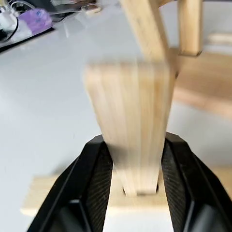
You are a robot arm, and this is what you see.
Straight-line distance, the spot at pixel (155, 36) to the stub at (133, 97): 6.3 inches.
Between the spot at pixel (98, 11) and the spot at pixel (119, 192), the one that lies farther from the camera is the spot at pixel (98, 11).
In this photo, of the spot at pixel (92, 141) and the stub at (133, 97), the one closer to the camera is the stub at (133, 97).
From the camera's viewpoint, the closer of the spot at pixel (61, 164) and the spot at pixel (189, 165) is the spot at pixel (189, 165).
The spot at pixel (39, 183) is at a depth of 5.7 inches.
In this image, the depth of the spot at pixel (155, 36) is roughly 7.1 inches.
